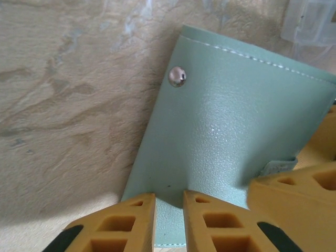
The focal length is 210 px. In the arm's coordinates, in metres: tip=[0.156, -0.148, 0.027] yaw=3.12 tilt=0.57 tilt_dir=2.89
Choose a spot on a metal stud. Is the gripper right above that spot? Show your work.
Metal stud: pixel (177, 76)
Spot straight below the gripper: (167, 199)
Offset right in the image ≈ 0.006 m
Offset up in the image ≈ 0.056 m
Image right, in the arm's axes = (cos(yaw), sin(yaw)) = (cos(3.12), sin(3.12)) = (-1.000, 0.022)
Image up, in the arm's axes = (-sin(yaw), cos(yaw)) = (-0.022, -1.000)
Move = offset right × image right + offset up × image up = 0.006 × (-1.000, 0.022) + 0.056 × (-0.022, -1.000) = (-0.007, -0.056) m
Goal = tip + move = (0.156, -0.148) + (-0.007, -0.056) = (0.149, -0.204) m
Distance to move = √((-0.007)² + (-0.056)²) = 0.056 m
Lined up (within 0.02 m)? 0.056 ≥ 0.02, so no
